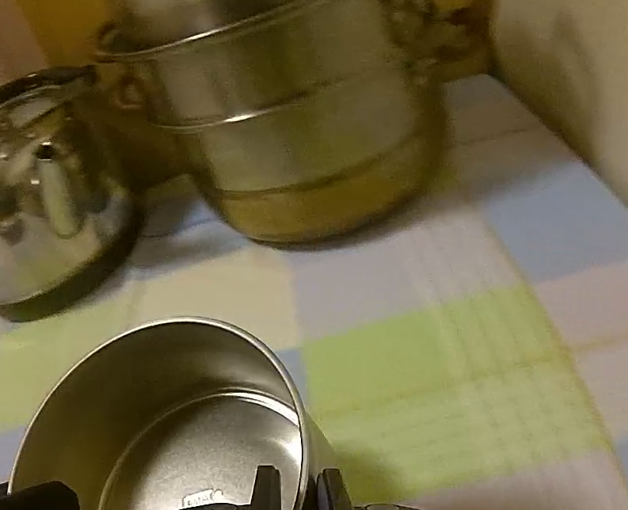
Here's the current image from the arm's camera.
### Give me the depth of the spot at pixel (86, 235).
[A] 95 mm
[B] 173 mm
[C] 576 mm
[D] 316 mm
C

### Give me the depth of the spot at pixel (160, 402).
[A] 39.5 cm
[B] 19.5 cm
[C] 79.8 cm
B

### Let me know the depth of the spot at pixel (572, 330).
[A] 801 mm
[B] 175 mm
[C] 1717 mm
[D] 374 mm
D

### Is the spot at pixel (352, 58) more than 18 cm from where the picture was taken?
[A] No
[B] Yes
B

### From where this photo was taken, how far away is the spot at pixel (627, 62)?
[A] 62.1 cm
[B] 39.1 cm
B

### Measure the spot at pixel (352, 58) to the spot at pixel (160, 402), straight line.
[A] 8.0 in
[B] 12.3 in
B

